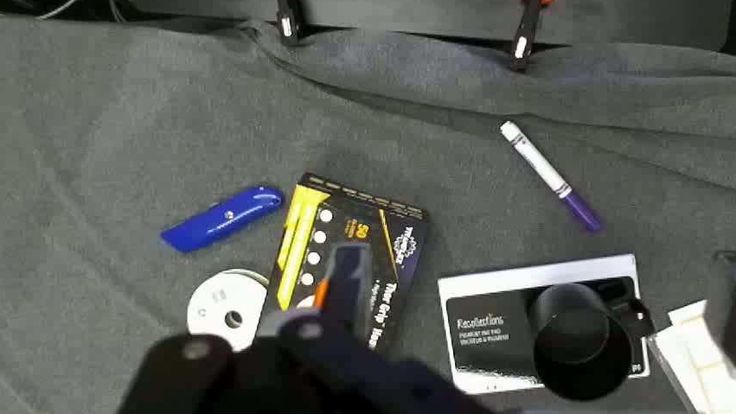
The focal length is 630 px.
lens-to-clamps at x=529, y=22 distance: 593 mm
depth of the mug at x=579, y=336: 586 mm
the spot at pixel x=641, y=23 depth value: 606 mm
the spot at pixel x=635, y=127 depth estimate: 592 mm
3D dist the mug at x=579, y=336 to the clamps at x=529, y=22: 304 mm
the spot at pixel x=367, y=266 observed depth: 152 mm
